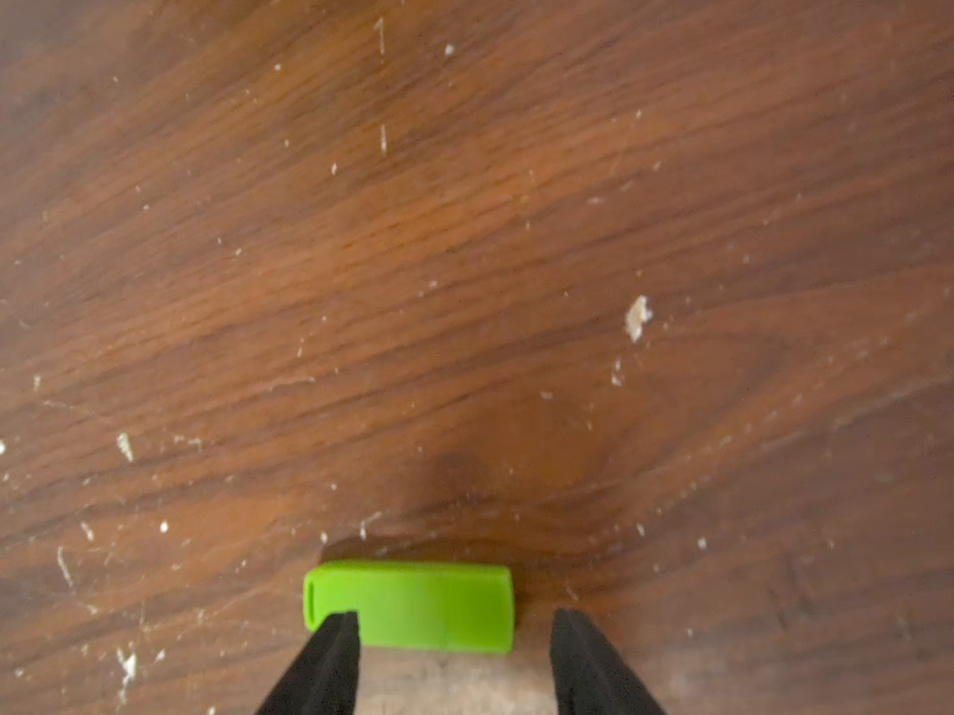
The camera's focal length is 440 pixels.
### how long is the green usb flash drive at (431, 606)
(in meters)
0.059 m

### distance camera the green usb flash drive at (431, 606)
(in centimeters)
11.6 cm

